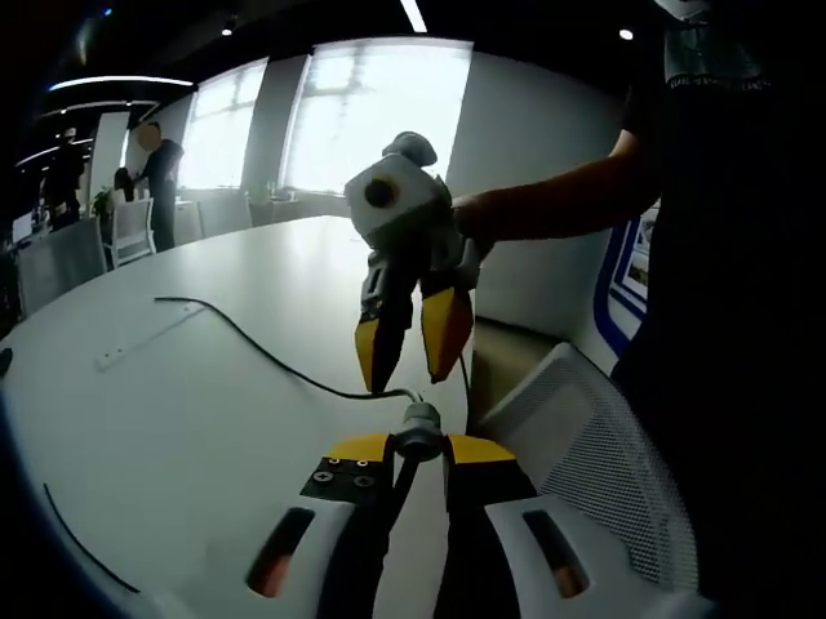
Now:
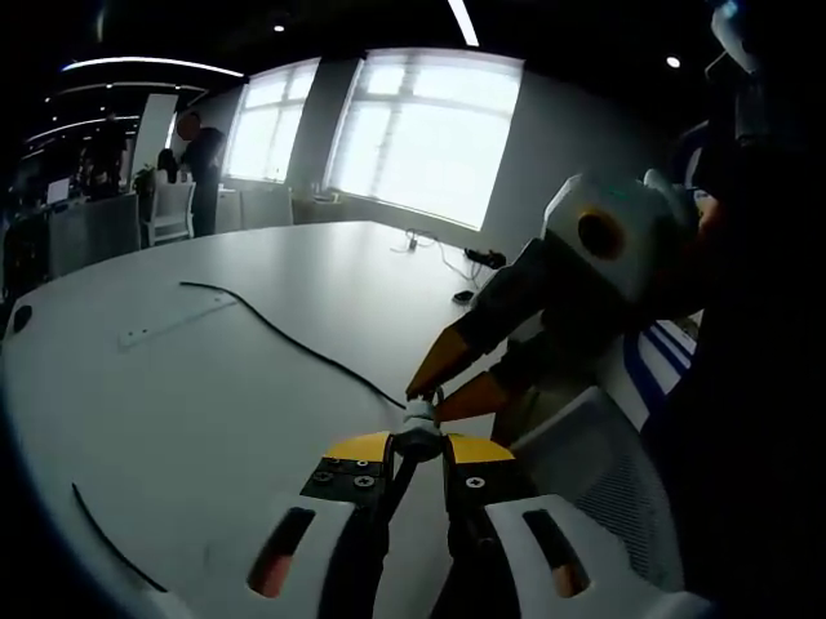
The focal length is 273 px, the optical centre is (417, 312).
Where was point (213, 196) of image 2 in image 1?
[171, 210]
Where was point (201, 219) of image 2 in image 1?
[162, 235]
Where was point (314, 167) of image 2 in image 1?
[268, 168]
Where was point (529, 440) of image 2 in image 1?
[504, 406]
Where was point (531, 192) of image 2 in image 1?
[486, 170]
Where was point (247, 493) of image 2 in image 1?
[235, 491]
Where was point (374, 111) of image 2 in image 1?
[325, 106]
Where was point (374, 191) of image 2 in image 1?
[330, 185]
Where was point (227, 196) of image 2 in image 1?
[185, 208]
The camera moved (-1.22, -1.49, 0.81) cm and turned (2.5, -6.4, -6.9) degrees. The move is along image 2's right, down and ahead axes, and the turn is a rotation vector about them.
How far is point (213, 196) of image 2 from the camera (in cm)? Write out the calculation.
Same point in image 1: (171, 210)
Lens distortion: too large to triangulate
Estimated depth ≈ 208.3 cm
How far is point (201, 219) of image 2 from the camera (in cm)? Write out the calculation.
Same point in image 1: (162, 235)
Lens distortion: too large to triangulate
Estimated depth ≈ 206.1 cm
